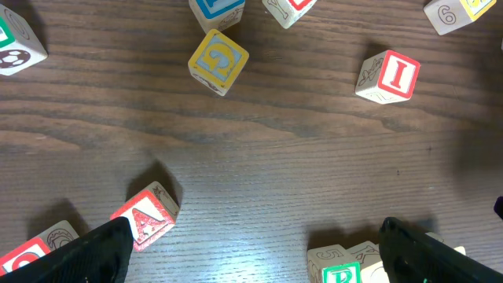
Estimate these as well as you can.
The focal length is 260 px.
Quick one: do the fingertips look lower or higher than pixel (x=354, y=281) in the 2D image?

higher

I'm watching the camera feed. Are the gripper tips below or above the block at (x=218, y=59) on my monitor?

below

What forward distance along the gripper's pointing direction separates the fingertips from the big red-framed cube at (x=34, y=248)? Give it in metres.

0.036 m

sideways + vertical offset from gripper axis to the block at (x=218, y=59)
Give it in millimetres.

left: 22 mm, up: 47 mm

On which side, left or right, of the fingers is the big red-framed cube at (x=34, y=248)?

left

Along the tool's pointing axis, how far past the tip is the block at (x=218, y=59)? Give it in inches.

4.0 in

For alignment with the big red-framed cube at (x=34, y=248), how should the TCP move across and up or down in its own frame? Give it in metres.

left: 0.130 m, down: 0.052 m

